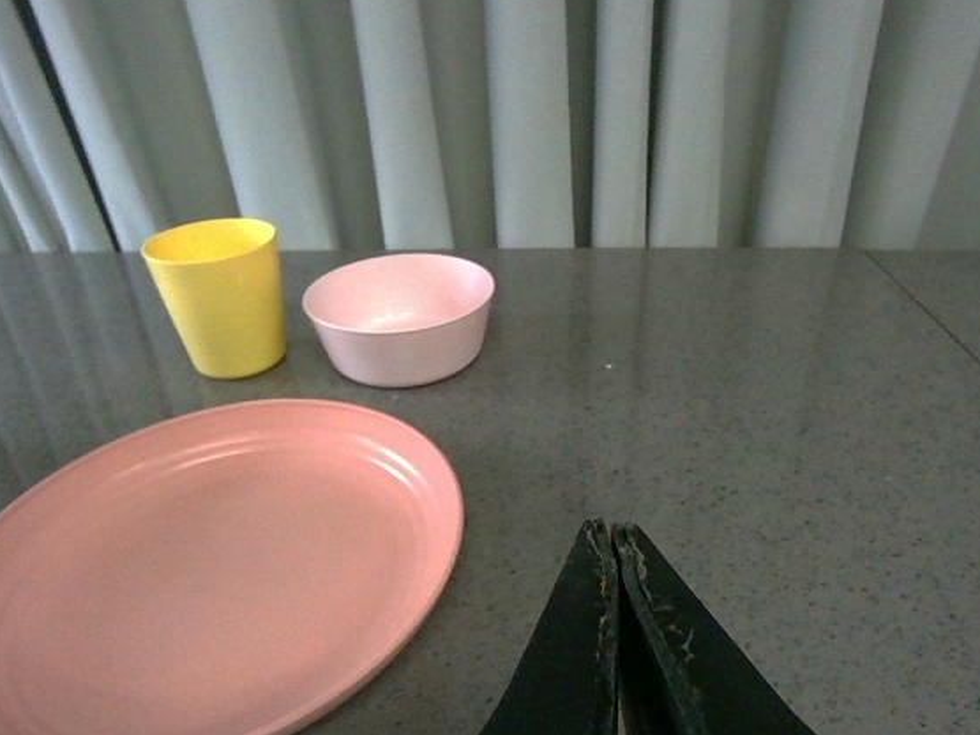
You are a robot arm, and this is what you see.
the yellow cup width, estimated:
6 cm
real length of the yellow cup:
10 cm
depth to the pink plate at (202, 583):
30 cm
